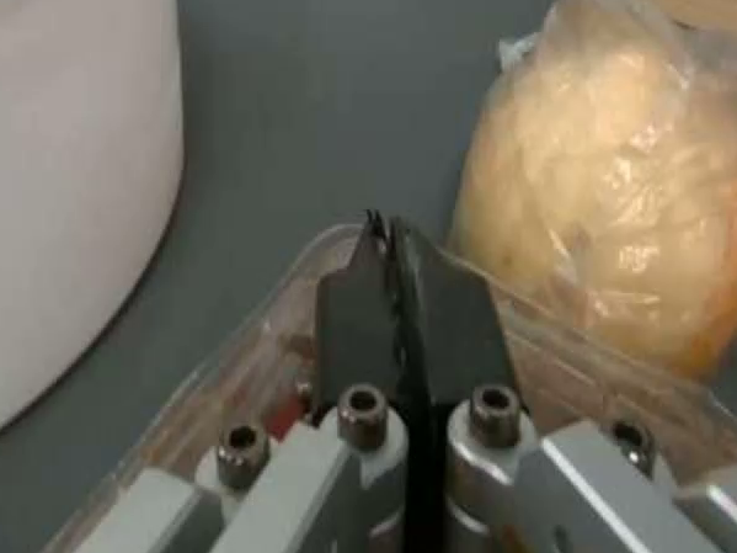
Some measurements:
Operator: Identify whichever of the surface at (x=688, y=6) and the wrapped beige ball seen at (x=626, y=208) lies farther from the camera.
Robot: The surface at (x=688, y=6).
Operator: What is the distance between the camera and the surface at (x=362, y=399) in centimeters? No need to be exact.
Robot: 10 centimeters.
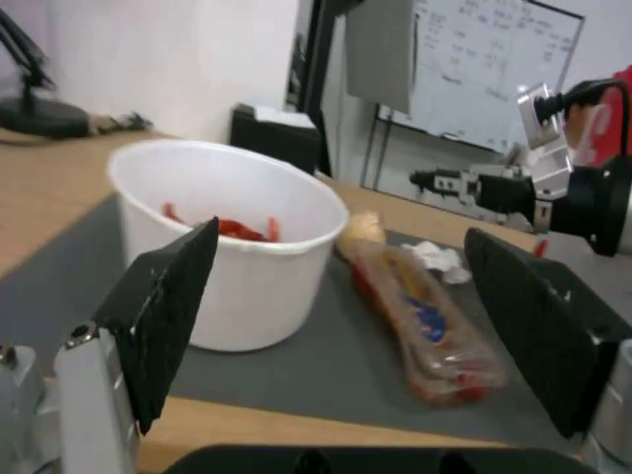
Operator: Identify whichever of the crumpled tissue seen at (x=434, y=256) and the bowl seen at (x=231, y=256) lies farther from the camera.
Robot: The crumpled tissue.
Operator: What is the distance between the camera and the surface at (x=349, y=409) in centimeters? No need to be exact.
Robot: 26 centimeters.
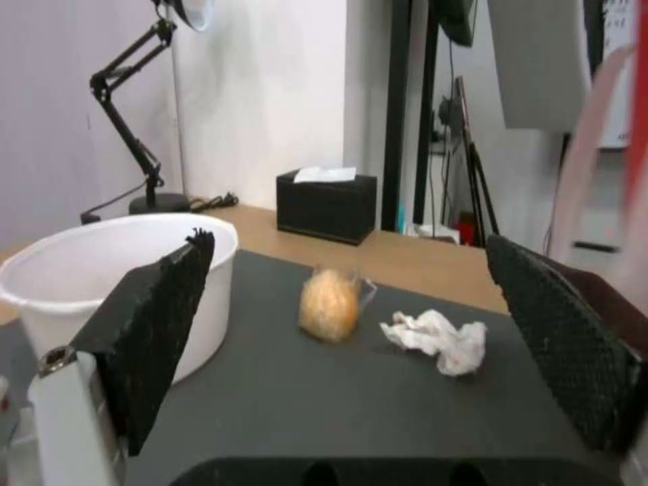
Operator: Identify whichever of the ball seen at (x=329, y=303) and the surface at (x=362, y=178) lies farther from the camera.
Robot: The surface at (x=362, y=178).
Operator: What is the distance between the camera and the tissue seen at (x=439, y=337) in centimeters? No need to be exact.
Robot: 38 centimeters.
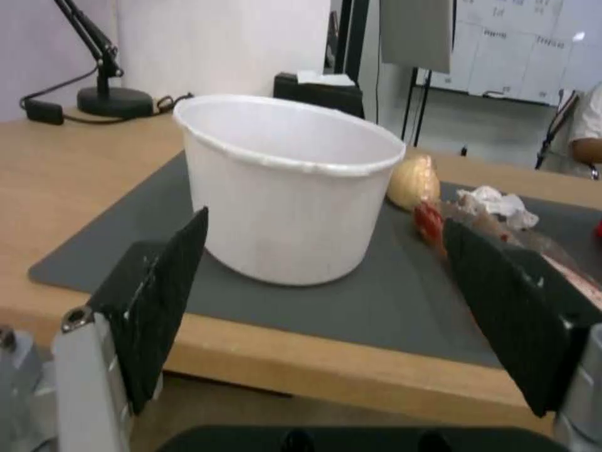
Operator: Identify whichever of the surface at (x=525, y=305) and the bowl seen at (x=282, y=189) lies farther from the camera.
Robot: The bowl seen at (x=282, y=189).
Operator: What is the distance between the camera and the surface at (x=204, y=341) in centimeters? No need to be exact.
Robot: 21 centimeters.
